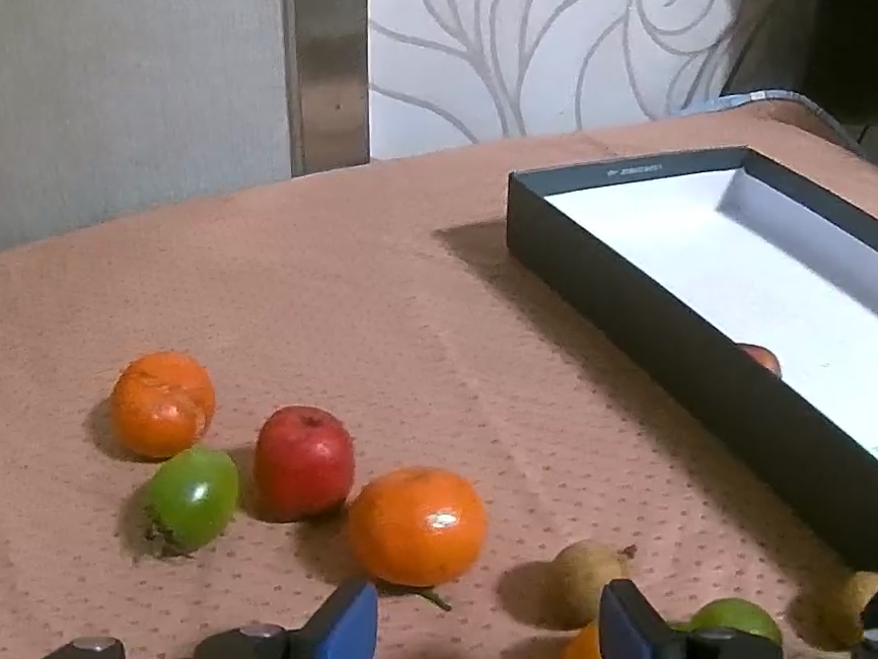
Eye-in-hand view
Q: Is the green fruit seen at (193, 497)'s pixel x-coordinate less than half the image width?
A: yes
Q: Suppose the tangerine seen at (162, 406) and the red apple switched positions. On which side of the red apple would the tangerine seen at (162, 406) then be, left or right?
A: right
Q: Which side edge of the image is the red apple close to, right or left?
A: left
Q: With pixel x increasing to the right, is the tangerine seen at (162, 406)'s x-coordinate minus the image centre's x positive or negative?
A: negative
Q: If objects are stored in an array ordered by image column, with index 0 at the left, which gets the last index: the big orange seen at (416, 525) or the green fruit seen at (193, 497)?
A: the big orange
